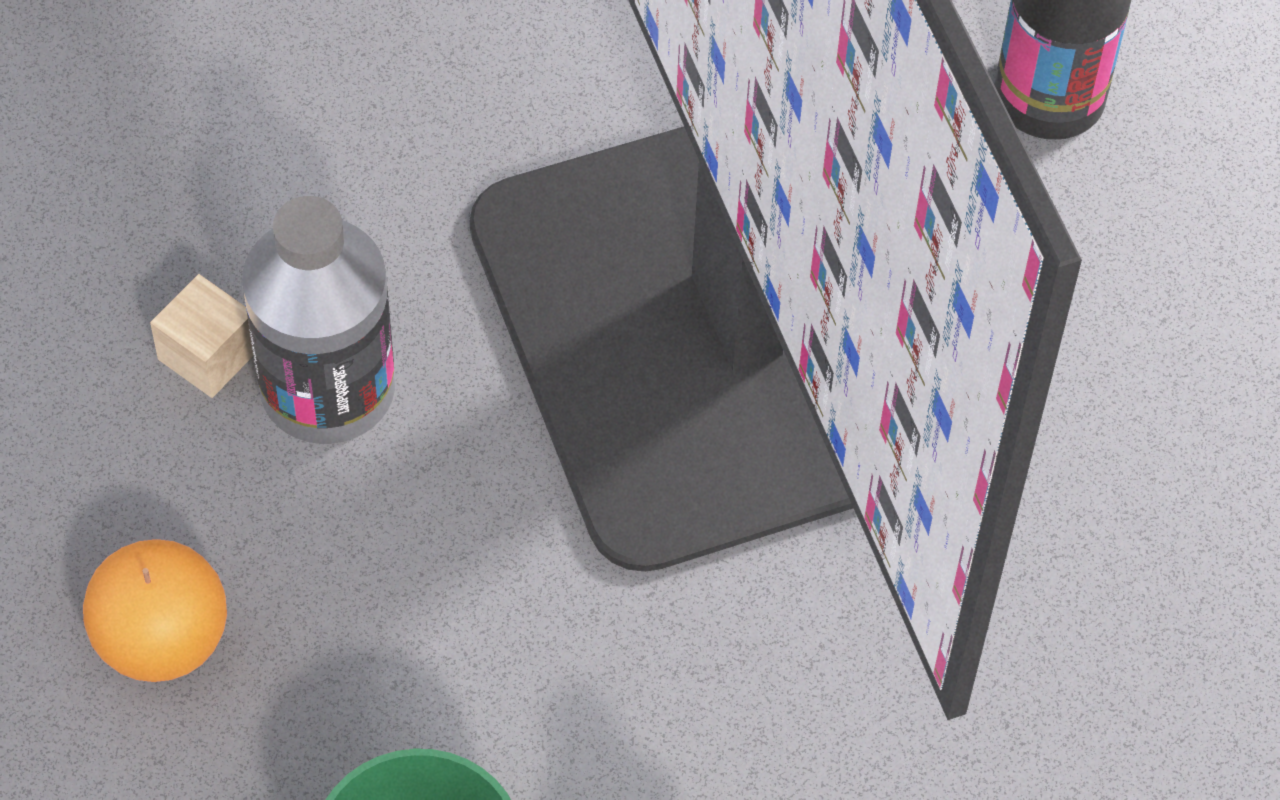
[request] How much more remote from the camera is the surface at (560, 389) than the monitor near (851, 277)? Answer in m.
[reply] 0.29 metres.
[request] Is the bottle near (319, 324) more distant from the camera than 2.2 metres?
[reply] No.
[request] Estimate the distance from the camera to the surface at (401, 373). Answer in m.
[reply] 1.56 metres.
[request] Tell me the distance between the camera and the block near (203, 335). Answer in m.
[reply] 1.53 metres.
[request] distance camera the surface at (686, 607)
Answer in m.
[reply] 1.51 metres.
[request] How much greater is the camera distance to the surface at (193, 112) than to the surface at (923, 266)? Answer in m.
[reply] 0.47 metres.
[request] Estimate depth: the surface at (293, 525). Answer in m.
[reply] 1.52 metres.
